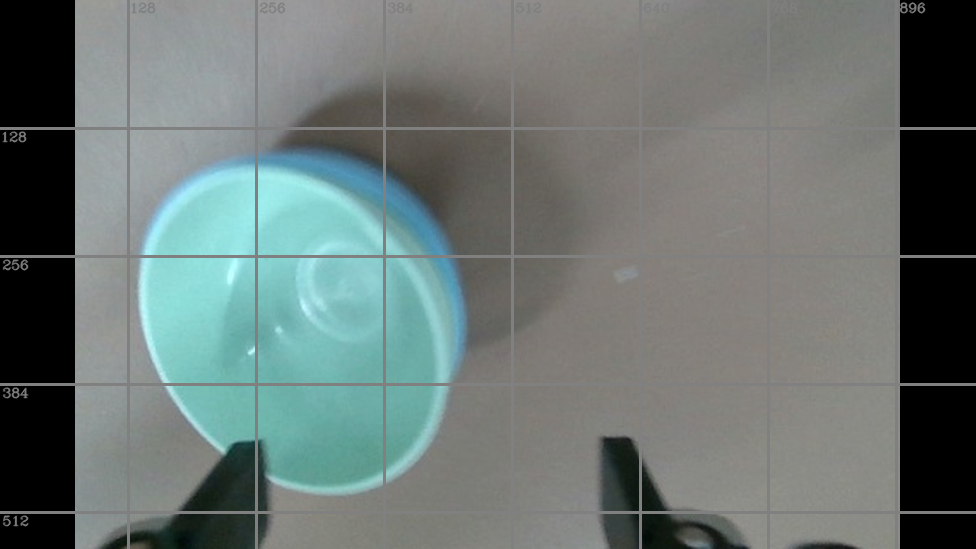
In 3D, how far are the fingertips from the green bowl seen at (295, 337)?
~136 mm
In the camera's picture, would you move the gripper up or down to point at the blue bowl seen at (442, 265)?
up
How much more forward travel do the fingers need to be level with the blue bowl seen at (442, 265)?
~98 mm
